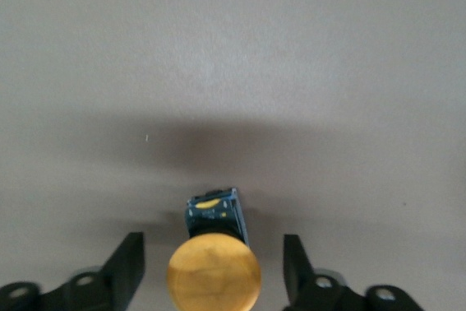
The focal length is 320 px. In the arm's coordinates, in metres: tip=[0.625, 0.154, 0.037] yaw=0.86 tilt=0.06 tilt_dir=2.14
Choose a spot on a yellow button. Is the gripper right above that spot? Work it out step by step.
Yellow button: pixel (214, 271)
Where the gripper would land: (216, 248)
Offset right in the picture ≈ 0.000 m
Offset up in the picture ≈ 0.006 m (as if seen from straight overhead; perspective puts the point's pixel below the landing spot)
Picture right, in the arm's axes = (cos(yaw), sin(yaw)) = (cos(0.86), sin(0.86)) = (0.652, 0.758)
Picture up, in the arm's axes = (-sin(yaw), cos(yaw)) = (-0.758, 0.652)
Move = offset right × picture right + offset up × picture up = 0.000 × (0.652, 0.758) + 0.006 × (-0.758, 0.652) = (-0.005, 0.004) m
New position = tip + move = (0.625, 0.154) + (-0.005, 0.004) = (0.620, 0.158) m
Distance to move = √((-0.005)² + 0.004²) = 0.006 m
Lined up (within 0.02 m)? 0.006 < 0.02, so yes
